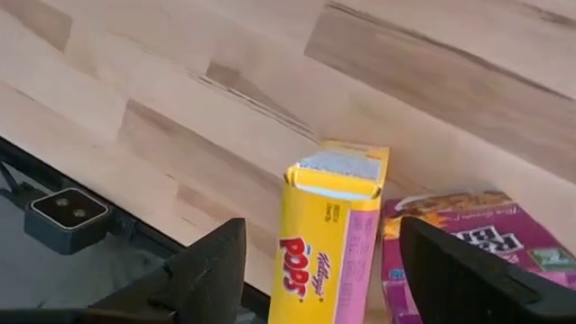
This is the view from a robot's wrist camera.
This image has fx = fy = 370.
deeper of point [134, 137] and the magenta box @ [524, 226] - point [134, 137]
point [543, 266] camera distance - 130 millimetres
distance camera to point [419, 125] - 244 millimetres
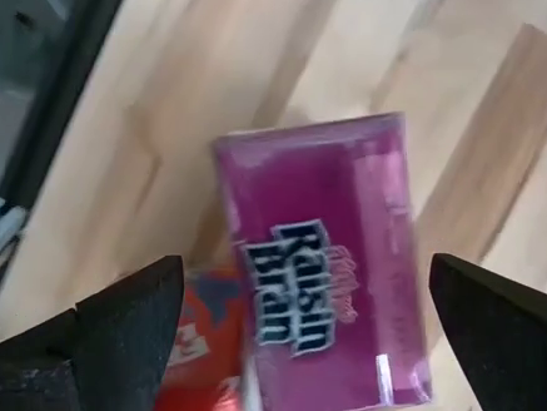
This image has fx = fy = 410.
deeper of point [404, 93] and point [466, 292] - point [404, 93]
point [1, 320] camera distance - 225 millimetres
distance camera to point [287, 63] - 207 millimetres
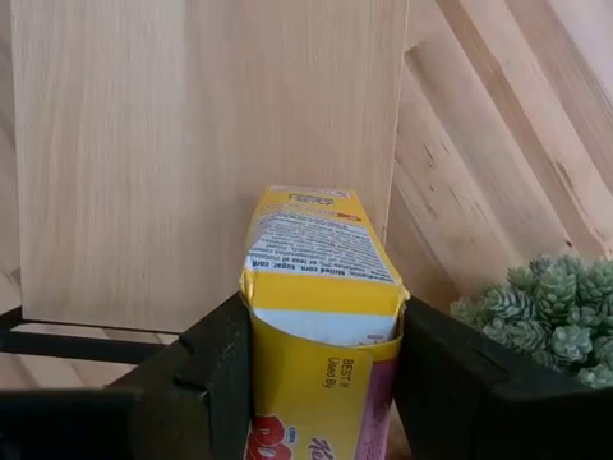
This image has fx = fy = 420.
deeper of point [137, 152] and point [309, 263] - point [137, 152]
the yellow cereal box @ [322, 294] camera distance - 87 millimetres
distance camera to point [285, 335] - 85 millimetres
